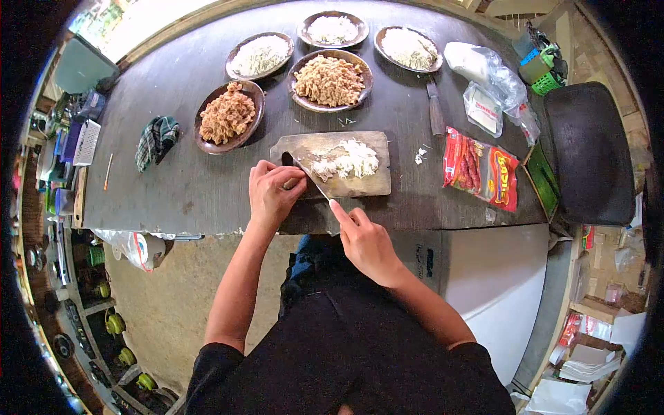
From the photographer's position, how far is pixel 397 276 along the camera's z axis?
0.327 m

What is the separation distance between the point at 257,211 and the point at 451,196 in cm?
40.0

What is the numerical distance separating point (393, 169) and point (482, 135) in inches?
11.13

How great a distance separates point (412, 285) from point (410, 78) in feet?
1.547

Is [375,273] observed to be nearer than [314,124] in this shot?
Yes

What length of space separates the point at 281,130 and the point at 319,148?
100 mm

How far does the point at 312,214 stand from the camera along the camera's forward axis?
41.9 cm

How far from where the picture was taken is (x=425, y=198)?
0.426 m

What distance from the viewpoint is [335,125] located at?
1.382 ft

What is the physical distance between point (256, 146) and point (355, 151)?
0.212 metres

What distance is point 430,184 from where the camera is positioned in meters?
0.425

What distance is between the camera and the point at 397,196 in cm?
42.8

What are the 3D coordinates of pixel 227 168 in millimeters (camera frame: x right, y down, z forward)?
(-236, -103, 416)

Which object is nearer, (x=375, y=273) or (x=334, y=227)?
(x=375, y=273)

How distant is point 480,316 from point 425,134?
0.610 metres

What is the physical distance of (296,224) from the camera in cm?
42.0

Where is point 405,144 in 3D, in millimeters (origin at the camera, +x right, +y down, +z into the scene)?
(152, -155, 426)

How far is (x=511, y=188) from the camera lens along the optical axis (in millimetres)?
414

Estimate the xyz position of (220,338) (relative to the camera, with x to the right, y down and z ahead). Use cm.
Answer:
(-19.7, 21.1, 28.1)

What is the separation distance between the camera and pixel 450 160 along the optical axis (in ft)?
1.342
